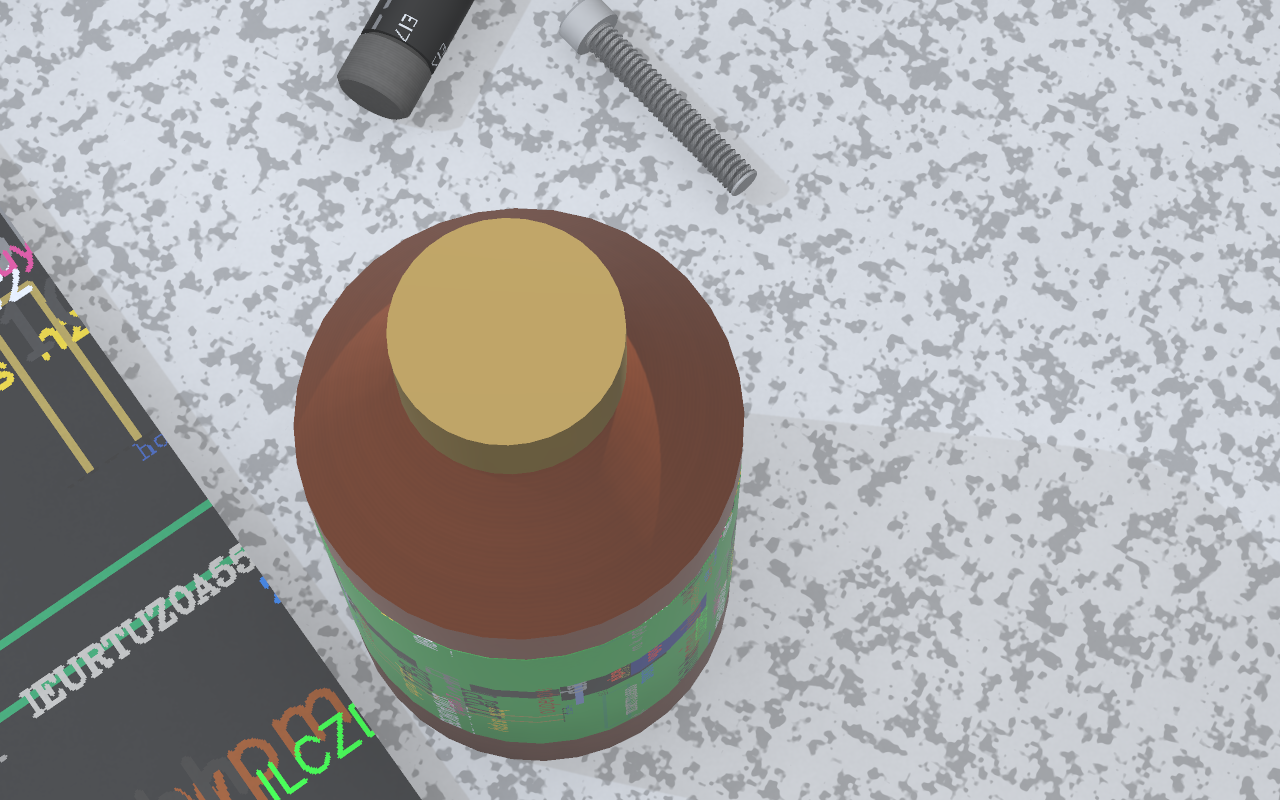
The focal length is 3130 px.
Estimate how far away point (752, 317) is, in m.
0.52
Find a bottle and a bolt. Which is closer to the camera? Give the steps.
Bottle: pixel (526, 477), depth ≈ 40.2 cm
Bolt: pixel (653, 92), depth ≈ 52.8 cm
Depths: 40.2 < 52.8
Closer to the camera: bottle
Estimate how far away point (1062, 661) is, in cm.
50.5
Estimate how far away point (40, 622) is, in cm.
49.6
